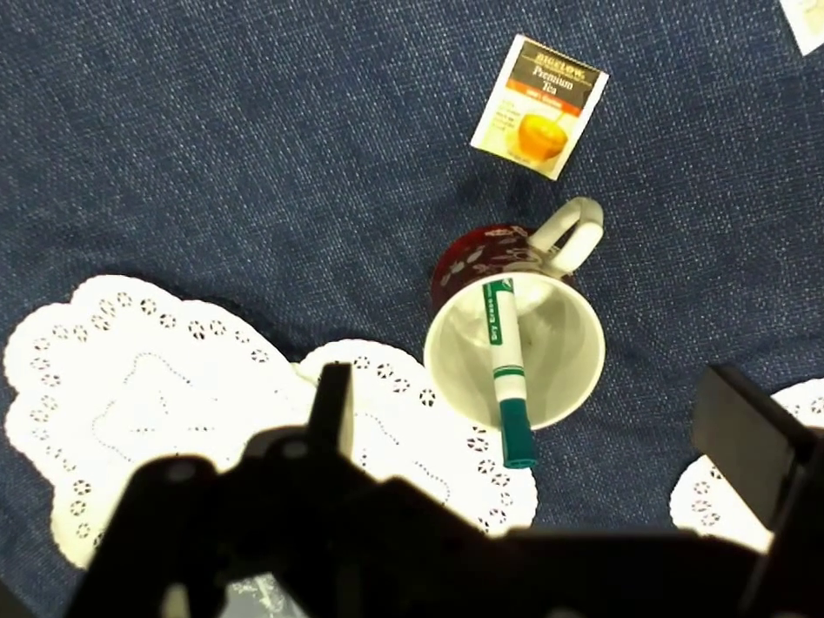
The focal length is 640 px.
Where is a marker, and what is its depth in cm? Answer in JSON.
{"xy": [507, 361], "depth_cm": 35.8}
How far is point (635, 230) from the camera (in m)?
0.393
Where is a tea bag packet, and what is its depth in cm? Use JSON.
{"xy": [541, 109], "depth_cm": 36.4}
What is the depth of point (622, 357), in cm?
42.9
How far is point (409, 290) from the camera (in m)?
0.418
